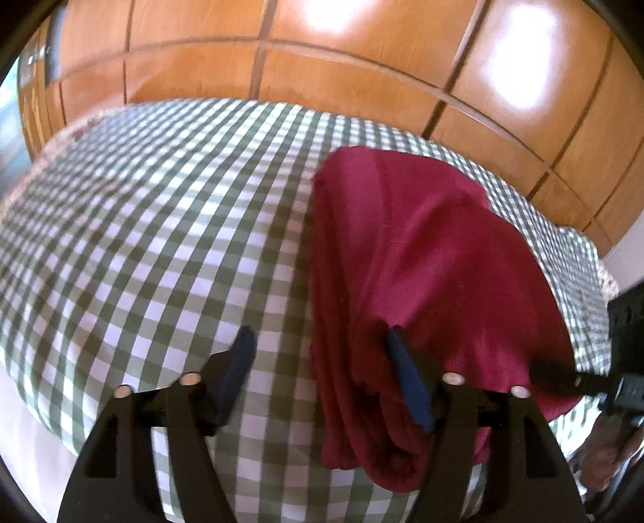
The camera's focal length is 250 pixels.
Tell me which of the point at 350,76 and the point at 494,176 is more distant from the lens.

the point at 494,176

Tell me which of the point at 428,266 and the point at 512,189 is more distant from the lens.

the point at 512,189

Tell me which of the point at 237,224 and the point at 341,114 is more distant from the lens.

the point at 341,114

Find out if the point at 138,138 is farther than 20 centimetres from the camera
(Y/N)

Y

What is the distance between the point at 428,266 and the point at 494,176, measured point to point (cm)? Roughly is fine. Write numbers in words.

fifty-two centimetres

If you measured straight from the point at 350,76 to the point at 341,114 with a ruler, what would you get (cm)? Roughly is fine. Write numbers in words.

nine centimetres

